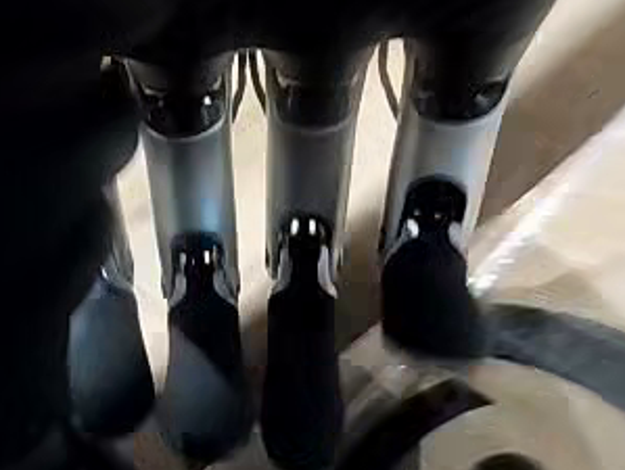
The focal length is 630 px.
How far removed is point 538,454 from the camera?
4.06 inches

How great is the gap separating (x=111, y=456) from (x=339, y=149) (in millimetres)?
66

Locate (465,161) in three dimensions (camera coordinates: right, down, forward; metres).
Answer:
(0.024, -0.011, 0.106)

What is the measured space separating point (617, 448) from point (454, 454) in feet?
0.081

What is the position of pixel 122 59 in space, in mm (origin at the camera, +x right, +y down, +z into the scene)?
(-19, -17, 66)

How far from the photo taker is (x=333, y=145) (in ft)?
0.382

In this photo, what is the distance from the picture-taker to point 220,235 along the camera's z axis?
4.57 inches

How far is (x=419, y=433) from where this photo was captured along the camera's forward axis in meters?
0.105

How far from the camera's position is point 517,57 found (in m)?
0.091

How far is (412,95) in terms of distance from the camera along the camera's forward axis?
0.110m

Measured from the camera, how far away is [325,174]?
0.118 meters

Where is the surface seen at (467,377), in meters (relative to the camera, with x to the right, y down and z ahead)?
(0.026, 0.024, 0.106)

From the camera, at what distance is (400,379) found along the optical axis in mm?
104

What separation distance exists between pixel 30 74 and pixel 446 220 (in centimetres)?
7.2

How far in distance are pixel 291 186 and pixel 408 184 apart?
0.023 metres

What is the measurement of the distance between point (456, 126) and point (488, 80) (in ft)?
0.036

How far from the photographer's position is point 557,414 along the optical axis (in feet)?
0.343
